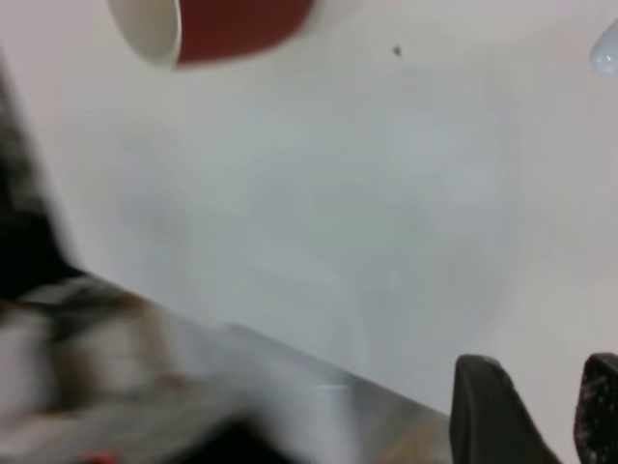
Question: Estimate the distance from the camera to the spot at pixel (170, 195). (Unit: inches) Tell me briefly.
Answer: 22.5 inches.

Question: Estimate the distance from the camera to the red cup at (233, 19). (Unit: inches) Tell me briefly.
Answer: 11.1 inches.

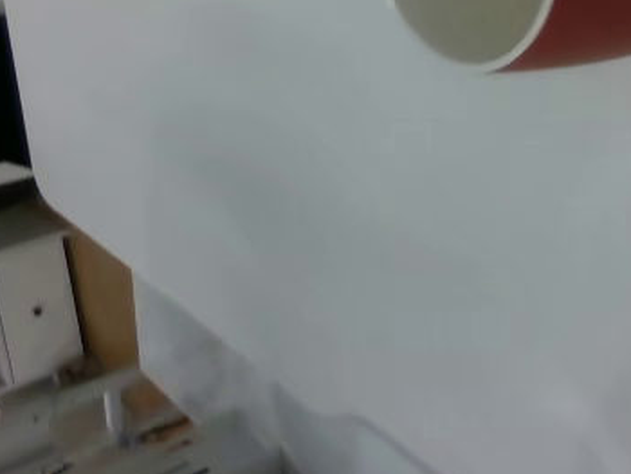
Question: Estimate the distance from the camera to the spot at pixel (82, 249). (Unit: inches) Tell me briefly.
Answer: 126.0 inches.

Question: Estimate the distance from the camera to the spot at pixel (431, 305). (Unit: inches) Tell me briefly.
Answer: 20.1 inches.

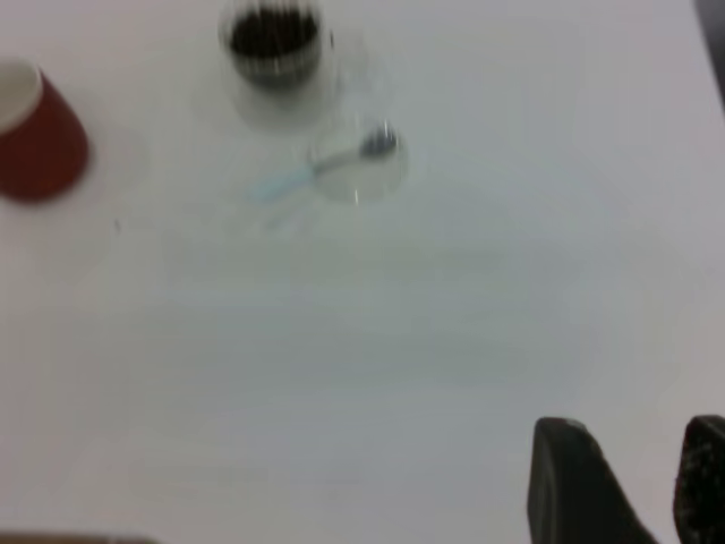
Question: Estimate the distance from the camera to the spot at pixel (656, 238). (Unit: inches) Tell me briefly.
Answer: 21.0 inches.

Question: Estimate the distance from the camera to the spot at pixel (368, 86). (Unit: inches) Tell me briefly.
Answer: 24.4 inches.

